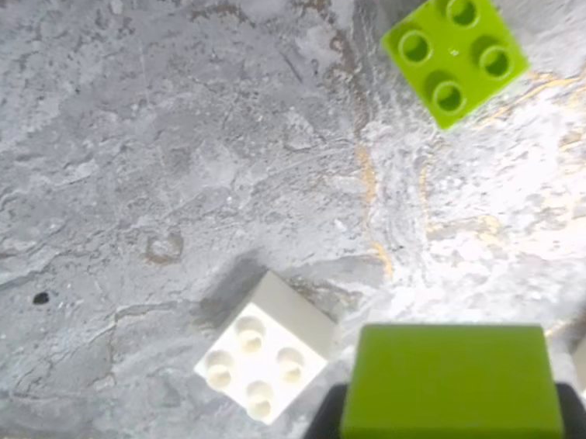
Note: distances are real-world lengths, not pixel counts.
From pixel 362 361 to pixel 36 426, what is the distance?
0.20m

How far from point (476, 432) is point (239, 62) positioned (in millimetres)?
131

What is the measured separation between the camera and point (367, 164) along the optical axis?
0.17m

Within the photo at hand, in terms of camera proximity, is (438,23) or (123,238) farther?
(123,238)

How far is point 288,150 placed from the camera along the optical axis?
0.590 ft

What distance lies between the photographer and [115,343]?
22.8cm

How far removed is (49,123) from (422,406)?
0.537ft

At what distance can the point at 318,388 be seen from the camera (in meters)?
0.21

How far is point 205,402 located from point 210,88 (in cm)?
11.4

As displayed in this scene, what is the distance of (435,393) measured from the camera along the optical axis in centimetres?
7.7

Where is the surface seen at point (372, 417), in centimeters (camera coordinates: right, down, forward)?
(1.2, 2.5, 7.7)

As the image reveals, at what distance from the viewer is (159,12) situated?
0.17 meters

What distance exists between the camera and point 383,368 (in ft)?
0.27

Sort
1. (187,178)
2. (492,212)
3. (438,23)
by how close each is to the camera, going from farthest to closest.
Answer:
(187,178) → (492,212) → (438,23)

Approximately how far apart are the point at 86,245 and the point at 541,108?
0.529 feet

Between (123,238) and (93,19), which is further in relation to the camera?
(123,238)

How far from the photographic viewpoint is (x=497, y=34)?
0.418 ft

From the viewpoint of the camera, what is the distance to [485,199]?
0.548 feet

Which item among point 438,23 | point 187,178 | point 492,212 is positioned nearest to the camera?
point 438,23

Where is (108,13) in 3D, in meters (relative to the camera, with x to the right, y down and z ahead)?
(-0.054, -0.060, 0.178)

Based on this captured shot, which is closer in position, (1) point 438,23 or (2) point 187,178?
(1) point 438,23

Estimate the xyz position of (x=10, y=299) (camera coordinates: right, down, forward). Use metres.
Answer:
(-0.093, 0.023, 0.231)

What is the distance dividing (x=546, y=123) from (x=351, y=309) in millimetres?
93
